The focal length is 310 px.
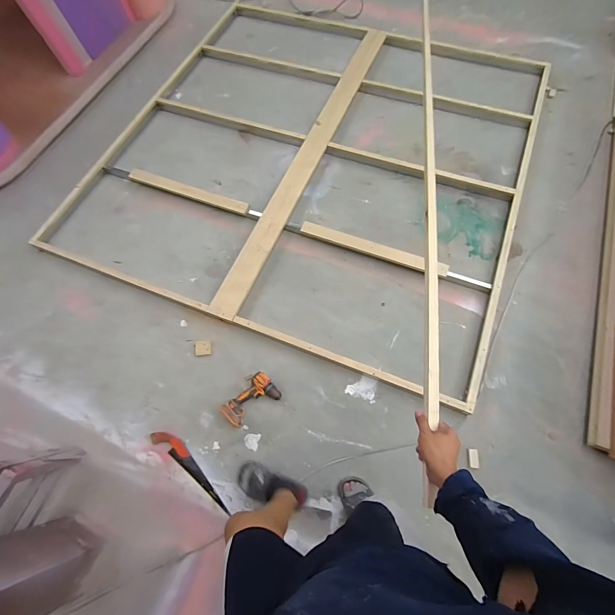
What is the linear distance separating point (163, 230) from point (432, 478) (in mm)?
1704

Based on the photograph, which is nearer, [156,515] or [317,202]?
[156,515]

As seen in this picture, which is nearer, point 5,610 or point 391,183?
point 5,610

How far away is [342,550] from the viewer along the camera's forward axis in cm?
54.3

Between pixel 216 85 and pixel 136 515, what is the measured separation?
237.3 cm

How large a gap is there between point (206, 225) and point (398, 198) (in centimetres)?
104.1

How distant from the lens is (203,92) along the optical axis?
6.674 ft

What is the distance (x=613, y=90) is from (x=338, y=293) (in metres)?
2.05

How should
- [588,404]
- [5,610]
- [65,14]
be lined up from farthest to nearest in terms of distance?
1. [65,14]
2. [588,404]
3. [5,610]

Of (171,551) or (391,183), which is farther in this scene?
(391,183)

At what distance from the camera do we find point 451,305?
1445 millimetres

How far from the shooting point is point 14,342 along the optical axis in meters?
1.51

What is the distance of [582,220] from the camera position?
158.0 centimetres

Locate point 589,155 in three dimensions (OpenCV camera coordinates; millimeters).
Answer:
(1551, -835, 1685)

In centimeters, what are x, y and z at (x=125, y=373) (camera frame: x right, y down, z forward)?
(-81.9, 29.7, 144.7)

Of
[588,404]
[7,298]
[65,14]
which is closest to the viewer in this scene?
[588,404]

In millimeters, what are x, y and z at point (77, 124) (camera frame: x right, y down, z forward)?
(-1470, -1174, 2079)

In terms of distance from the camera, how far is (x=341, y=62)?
6.583 ft

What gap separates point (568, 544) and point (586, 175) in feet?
5.75

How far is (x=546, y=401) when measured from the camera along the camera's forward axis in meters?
1.24

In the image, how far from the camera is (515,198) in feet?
5.15

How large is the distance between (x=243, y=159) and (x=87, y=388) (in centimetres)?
142.3

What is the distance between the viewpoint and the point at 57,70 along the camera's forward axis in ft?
6.32
